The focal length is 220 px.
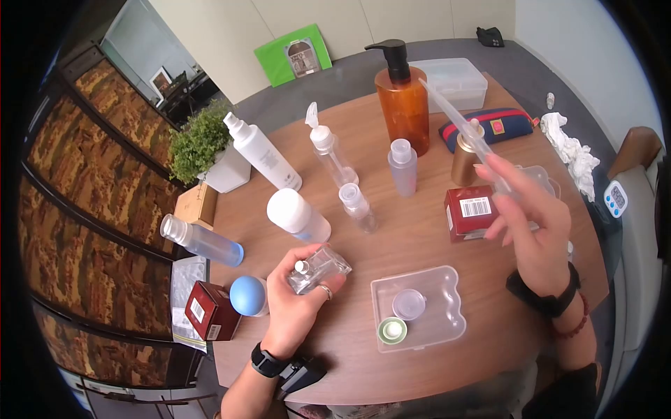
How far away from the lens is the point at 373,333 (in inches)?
9.54

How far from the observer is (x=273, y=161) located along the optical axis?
0.307 m

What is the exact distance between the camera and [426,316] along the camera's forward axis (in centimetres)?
23.6

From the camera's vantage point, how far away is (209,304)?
260 millimetres

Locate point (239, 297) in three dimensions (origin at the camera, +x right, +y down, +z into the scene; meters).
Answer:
(-0.155, 0.131, 0.273)

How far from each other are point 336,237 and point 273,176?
0.450 feet

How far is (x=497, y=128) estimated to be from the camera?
272 millimetres

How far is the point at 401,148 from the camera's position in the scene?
0.766ft

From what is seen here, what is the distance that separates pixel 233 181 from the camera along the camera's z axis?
43.3 cm

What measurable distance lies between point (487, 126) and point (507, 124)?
44 mm

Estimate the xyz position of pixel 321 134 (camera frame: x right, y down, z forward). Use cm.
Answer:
(-2.8, -9.0, 24.6)

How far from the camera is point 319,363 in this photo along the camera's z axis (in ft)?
0.758

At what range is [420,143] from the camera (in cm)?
32.1

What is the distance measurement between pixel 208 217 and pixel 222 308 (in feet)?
0.700

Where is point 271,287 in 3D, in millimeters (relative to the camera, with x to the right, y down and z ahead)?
(-90, 96, 241)

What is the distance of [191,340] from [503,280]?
0.594m
